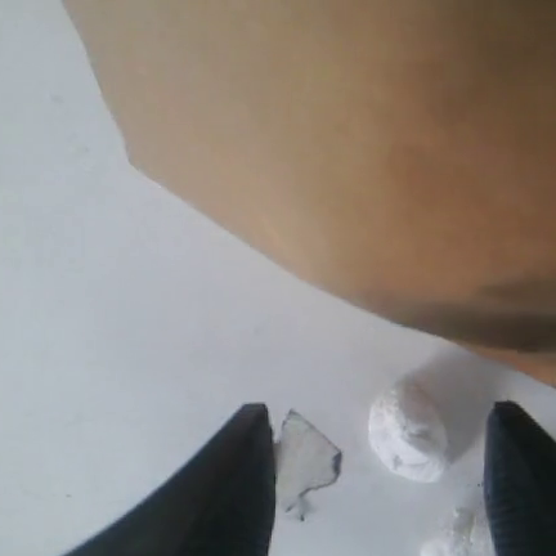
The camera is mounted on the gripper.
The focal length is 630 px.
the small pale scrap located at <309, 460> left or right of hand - left
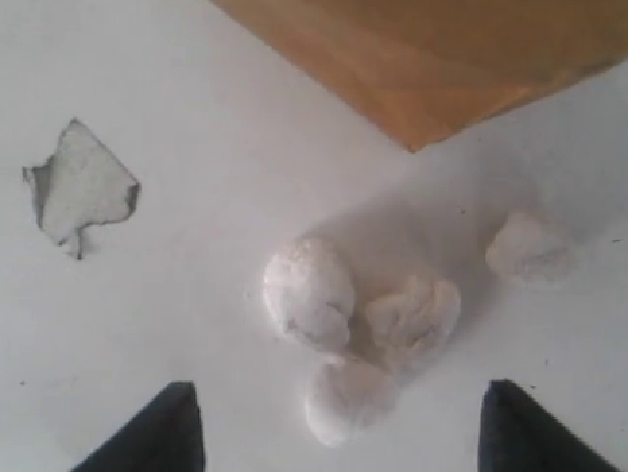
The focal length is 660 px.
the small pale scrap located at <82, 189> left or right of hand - left
